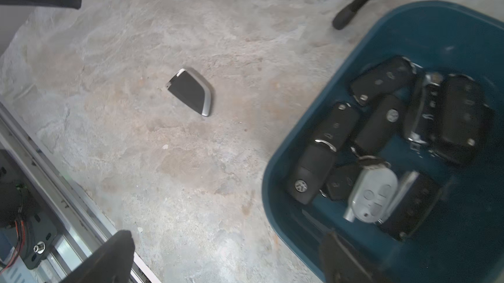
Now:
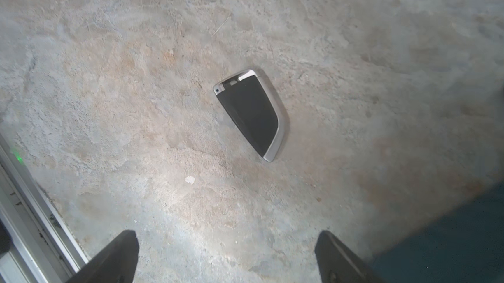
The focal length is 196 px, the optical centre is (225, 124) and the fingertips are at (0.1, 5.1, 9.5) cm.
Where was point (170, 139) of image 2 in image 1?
[149, 126]
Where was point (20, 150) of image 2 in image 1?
[65, 166]
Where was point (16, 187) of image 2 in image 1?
[64, 196]
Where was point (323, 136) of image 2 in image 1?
[237, 91]
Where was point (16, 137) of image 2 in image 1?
[62, 159]
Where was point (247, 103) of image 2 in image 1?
[183, 86]
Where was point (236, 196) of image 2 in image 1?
[195, 146]
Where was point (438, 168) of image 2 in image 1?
[312, 83]
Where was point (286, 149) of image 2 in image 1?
[217, 106]
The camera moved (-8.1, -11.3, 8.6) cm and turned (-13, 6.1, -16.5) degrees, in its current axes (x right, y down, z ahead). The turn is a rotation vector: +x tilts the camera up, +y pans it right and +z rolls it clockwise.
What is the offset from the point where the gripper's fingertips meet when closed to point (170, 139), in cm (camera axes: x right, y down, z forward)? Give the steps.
In image 1: (149, 126)
Lens distortion: small
Without the rotation = (149, 126) rotated by (13, -6.1, 16.5) degrees = (130, 53)
Disparity in y = 53 - 139 = -86 px
Pixels from centre = 53 - 124 = -71 px
Depth = (focal length * move down - pixels from centre * move ahead) / disparity = (196 * (-11.3) - (-71) * 8.6) / (-86) = (-2214.8 - (-610.6)) / (-86) = -1604.2 / (-86) = 18.7 cm
Right of the camera = (x - centre x) * depth / focal length = (170 - 225) * 18.7 / 196 = -5.2 cm
Down from the camera = (y - centre y) * depth / focal length = (139 - 124) * 18.7 / 196 = 1.4 cm
From the fingertips = (right, down, depth) - fingertips = (-5.2, 1.4, 18.7) - (0.1, 5.1, 9.5) = (-5.3, -3.7, 9.2) cm
Between the fingers? no
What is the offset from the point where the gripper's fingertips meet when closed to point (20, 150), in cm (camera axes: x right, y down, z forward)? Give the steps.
In image 1: (65, 166)
Lens distortion: small
Without the rotation = (65, 166) rotated by (13, -6.1, 16.5) degrees = (27, 68)
Disparity in y = 68 - 150 = -82 px
Pixels from centre = 68 - 124 = -56 px
Depth = (focal length * move down - pixels from centre * move ahead) / disparity = (196 * (-11.3) - (-56) * 8.6) / (-82) = (-2214.8 - (-481.6)) / (-82) = -1733.2 / (-82) = 21.1 cm
Right of the camera ~ -22.1 cm
Down from the camera ~ 2.6 cm
From the fingertips = (right, down, depth) - fingertips = (-22.1, 2.6, 21.1) - (0.1, 5.1, 9.5) = (-22.2, -2.5, 11.6) cm
Between the fingers? no
